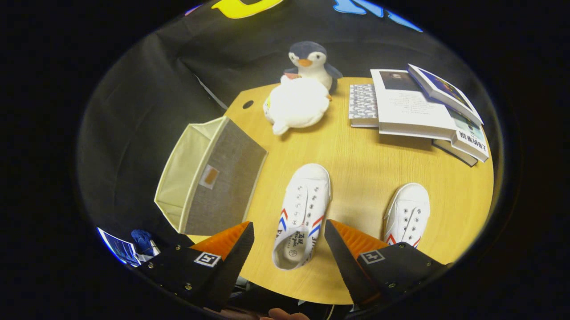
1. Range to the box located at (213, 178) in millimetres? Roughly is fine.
From where the picture was taken, the box located at (213, 178) is about 237mm away.
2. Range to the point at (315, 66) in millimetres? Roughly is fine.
From where the picture was taken, the point at (315, 66) is about 289mm away.
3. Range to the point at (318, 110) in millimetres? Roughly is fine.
From where the picture was taken, the point at (318, 110) is about 306mm away.
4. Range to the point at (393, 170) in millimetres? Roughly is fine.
From where the picture was taken, the point at (393, 170) is about 256mm away.
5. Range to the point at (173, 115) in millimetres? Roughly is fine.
From where the picture was taken, the point at (173, 115) is about 642mm away.
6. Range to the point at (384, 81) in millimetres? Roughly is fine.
From where the picture was taken, the point at (384, 81) is about 242mm away.
